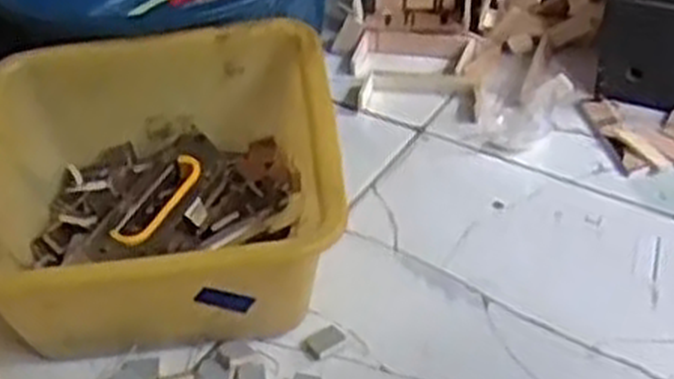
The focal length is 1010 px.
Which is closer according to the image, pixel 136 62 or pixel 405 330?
pixel 405 330

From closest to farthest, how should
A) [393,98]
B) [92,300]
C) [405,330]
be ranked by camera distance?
[92,300] < [405,330] < [393,98]

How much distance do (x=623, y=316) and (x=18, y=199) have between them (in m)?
0.46

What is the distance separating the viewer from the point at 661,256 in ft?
2.46

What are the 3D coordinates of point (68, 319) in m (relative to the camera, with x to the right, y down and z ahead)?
(-0.179, 0.087, 0.663)

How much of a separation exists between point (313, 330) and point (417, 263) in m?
0.10

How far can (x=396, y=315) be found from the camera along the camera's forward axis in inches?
29.03

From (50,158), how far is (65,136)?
0.96 inches

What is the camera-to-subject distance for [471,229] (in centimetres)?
78.3

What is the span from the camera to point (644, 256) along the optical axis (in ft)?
2.45

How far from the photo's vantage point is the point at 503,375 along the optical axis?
69.0 centimetres

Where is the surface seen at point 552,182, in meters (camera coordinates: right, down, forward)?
(0.172, -0.005, 0.826)

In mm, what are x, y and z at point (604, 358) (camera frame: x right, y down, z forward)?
(180, 115, 698)

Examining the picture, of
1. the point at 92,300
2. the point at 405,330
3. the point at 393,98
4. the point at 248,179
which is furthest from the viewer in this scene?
the point at 393,98

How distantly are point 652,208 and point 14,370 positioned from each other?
49.7 cm

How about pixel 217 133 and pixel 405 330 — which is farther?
pixel 217 133

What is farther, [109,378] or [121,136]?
[121,136]

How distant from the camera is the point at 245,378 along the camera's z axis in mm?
691

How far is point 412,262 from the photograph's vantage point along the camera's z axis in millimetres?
779

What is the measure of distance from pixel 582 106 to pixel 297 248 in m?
0.36

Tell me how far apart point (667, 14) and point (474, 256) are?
25.3 cm

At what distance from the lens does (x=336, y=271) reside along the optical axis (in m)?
0.76

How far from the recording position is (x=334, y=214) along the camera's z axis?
0.66m
